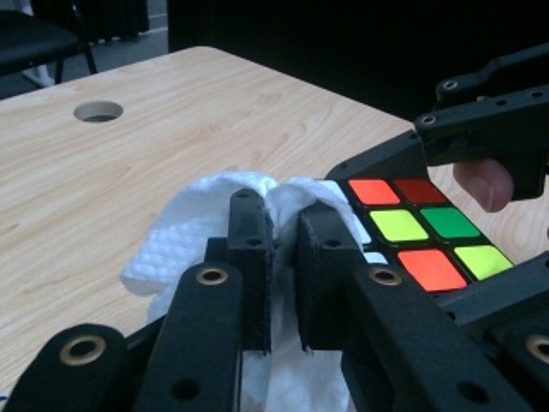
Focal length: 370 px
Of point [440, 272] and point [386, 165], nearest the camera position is point [440, 272].
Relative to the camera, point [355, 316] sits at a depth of 3 in.
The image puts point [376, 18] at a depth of 33 in.
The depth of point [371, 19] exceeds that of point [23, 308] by 26 in.
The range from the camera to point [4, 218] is 10 in.
